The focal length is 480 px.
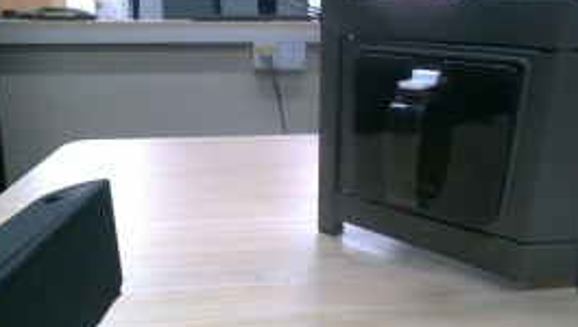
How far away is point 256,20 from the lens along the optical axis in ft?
5.21

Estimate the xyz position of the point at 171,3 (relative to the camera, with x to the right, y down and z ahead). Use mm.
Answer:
(-547, -746, 2219)

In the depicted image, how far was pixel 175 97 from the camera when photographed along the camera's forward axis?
1568 millimetres

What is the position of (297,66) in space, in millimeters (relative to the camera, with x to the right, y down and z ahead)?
(30, -322, 1577)

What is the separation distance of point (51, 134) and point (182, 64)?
48.3 cm

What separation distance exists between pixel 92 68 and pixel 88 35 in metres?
0.10

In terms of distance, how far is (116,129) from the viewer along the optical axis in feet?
5.17

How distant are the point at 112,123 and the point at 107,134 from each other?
40 mm

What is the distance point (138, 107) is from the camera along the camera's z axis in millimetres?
1564

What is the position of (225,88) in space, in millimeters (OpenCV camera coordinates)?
(-209, -249, 1579)

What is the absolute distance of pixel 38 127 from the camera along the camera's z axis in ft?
5.05

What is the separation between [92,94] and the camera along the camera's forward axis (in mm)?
1532

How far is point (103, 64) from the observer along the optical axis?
150.9 cm

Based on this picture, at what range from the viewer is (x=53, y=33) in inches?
56.74

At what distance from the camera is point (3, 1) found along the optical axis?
11.143ft
